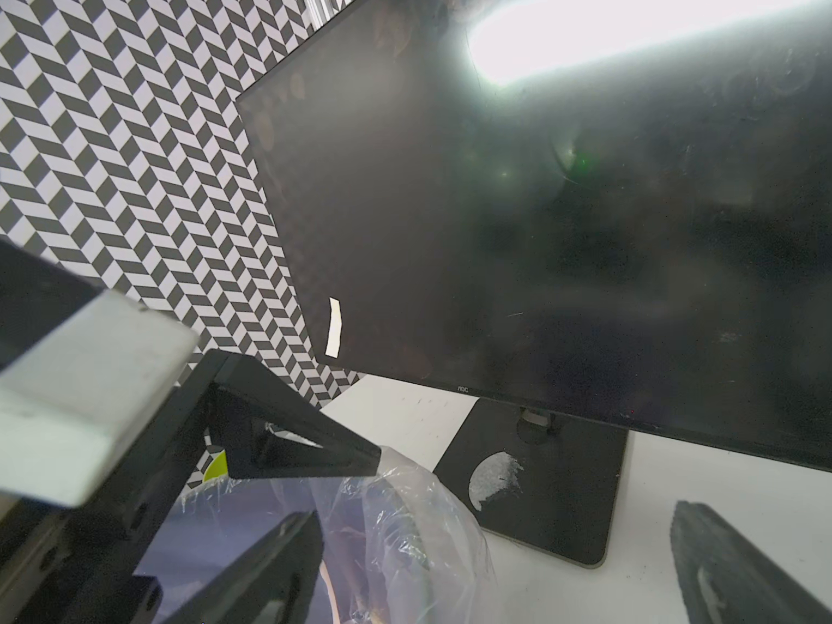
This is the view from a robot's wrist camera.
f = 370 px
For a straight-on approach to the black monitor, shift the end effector 4 inches right and 1 inch up.
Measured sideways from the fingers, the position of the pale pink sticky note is 7 inches left.
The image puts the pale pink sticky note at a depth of 20 inches.
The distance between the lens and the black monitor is 10 inches.
